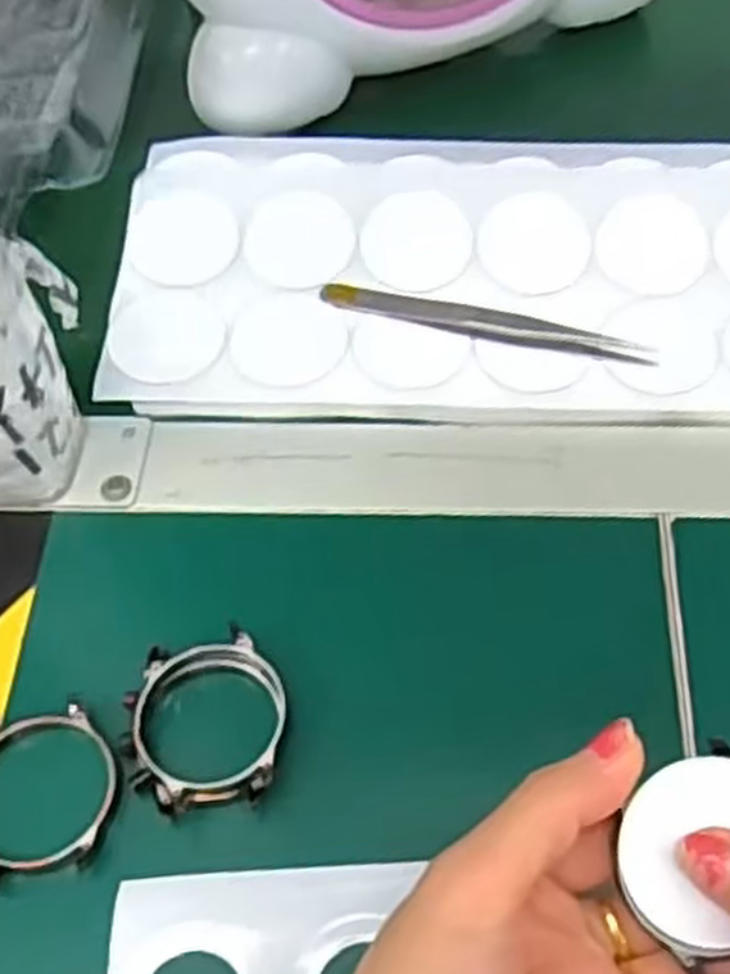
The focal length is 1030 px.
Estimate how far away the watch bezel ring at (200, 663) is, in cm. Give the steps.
Edges: (233, 627), (232, 800)
Actual size across the view ≈ 5.1 cm
Apparent size = √((233 - 232)² + (800 - 627)²) = 173 px
Depth = focal length × actual size / apparent size = 1030 × 5.1 / 173 = 30.4 cm
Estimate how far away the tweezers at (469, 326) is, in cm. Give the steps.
Edges: (320, 290), (656, 359)
Actual size across the view ≈ 13.0 cm
Apparent size = √((656 - 320)² + (359 - 290)²) = 343 px
Depth = focal length × actual size / apparent size = 1030 × 13.0 / 343 = 39.0 cm
